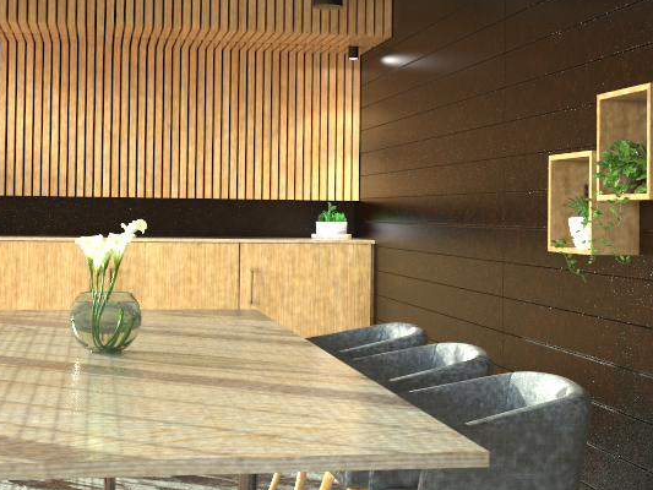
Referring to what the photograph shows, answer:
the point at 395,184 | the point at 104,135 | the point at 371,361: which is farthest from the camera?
the point at 104,135

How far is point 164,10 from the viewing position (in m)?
9.04

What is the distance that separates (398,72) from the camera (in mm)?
9254

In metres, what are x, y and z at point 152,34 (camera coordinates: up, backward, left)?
(1.85, -9.42, 1.53)

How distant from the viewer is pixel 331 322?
997 centimetres

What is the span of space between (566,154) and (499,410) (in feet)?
5.82

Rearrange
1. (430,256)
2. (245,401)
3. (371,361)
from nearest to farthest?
1. (245,401)
2. (371,361)
3. (430,256)

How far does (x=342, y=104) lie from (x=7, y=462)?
27.3ft

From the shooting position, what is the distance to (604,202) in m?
4.86

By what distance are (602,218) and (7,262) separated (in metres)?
5.83

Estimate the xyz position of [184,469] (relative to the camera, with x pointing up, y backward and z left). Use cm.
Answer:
(-52, -256, 33)

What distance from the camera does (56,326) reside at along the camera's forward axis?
5386mm

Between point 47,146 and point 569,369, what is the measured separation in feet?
19.1

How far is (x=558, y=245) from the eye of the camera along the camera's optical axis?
4.93 metres

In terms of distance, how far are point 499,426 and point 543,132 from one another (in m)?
3.13

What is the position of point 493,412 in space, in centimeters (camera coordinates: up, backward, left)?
(-62, -411, -62)

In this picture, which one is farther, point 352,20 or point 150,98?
point 150,98

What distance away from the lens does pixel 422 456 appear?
268 centimetres

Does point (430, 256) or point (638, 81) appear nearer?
point (638, 81)

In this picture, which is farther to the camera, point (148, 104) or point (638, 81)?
point (148, 104)

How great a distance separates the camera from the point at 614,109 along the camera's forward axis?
5083mm

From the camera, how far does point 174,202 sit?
1044 centimetres

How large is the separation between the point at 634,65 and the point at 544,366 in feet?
6.19
